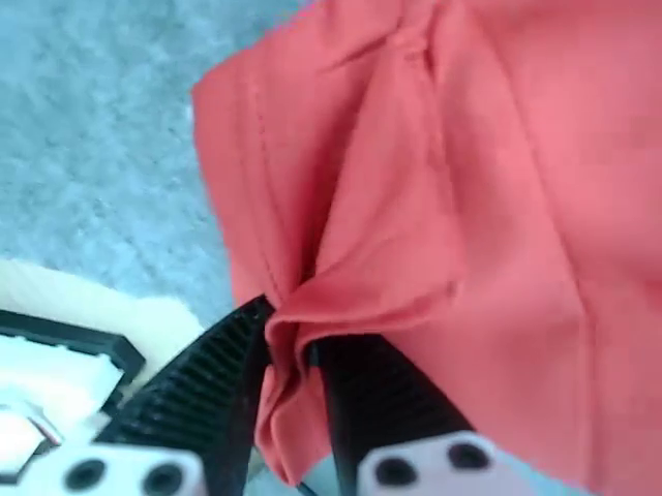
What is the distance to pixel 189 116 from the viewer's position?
9.7 cm

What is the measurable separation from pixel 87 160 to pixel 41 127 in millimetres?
11

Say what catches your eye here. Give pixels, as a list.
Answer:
- red shirt (465,207)

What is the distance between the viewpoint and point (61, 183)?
0.113 meters

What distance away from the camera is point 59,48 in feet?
0.303

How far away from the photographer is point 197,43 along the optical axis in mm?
88

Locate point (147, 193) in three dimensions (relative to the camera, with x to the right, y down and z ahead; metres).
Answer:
(-0.042, -0.011, 0.111)

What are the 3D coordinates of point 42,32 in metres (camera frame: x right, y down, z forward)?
(-0.054, -0.040, 0.090)

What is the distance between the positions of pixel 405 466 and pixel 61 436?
0.434 ft

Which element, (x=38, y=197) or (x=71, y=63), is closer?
(x=71, y=63)

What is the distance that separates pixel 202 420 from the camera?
0.283 ft

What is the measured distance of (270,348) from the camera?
0.377 ft

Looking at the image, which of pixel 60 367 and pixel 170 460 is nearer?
pixel 170 460

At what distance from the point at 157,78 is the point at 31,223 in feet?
0.201

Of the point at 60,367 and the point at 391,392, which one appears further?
the point at 60,367

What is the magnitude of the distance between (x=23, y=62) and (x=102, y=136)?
2.0 centimetres

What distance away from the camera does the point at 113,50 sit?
0.298 ft

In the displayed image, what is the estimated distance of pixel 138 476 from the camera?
0.070 meters
